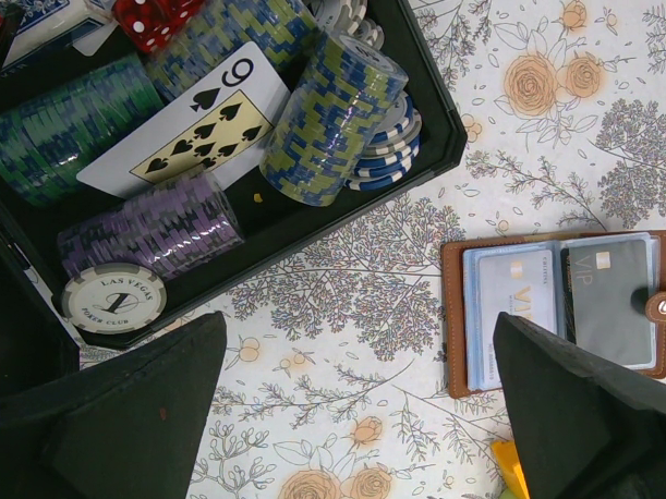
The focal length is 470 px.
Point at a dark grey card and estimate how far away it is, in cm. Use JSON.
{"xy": [606, 275], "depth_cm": 31.0}
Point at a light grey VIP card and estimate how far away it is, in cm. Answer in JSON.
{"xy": [516, 275], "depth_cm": 30.9}
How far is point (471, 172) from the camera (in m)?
0.301
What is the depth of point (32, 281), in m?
0.197
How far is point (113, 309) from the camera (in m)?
0.199
